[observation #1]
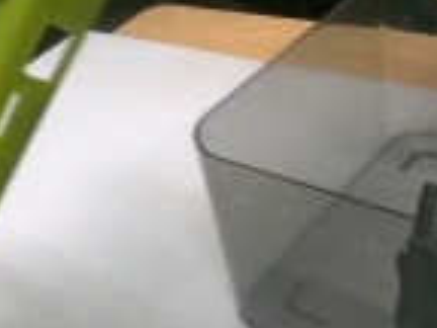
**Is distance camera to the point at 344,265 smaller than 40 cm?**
Yes.

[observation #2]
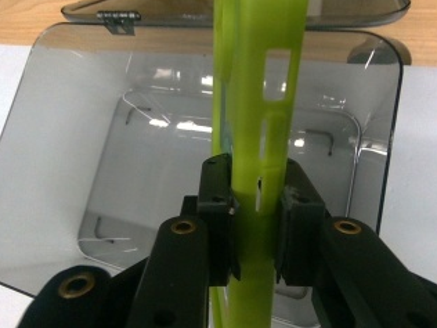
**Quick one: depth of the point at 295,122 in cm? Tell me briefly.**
Around 24.5 cm.

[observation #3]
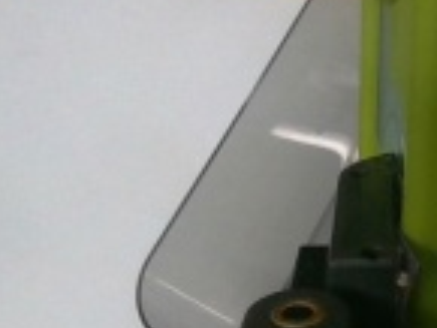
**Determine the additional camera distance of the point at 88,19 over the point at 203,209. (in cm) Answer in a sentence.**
The point at 88,19 is farther by 21.6 cm.

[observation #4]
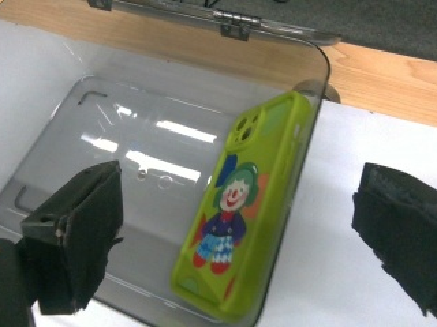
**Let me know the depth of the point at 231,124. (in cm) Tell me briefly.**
Looks like 27.0 cm.

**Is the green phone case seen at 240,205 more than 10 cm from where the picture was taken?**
Yes.

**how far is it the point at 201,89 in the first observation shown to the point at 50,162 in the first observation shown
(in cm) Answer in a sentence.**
That's roughly 12.0 cm.

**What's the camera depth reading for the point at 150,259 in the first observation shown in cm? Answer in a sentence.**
It's roughly 34.5 cm from the lens.

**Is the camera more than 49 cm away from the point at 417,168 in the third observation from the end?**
No.

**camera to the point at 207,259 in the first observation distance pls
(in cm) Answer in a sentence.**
That's 33.9 cm.

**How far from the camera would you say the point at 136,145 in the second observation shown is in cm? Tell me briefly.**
About 28.2 cm.

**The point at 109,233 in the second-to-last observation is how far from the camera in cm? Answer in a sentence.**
I'd estimate 38.0 cm.

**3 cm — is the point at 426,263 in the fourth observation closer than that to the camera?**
No.

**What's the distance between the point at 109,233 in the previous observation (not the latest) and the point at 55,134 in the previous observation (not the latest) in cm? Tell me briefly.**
Close to 8.5 cm.

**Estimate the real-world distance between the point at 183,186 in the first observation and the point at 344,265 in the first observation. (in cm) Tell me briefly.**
About 17.2 cm, straight-line.

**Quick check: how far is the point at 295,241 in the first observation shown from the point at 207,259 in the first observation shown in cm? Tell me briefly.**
Straight line: 10.7 cm.

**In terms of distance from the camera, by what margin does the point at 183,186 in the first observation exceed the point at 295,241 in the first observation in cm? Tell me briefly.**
Around 15.1 cm deeper.

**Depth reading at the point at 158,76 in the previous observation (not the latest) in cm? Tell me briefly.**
About 41.6 cm from the camera.

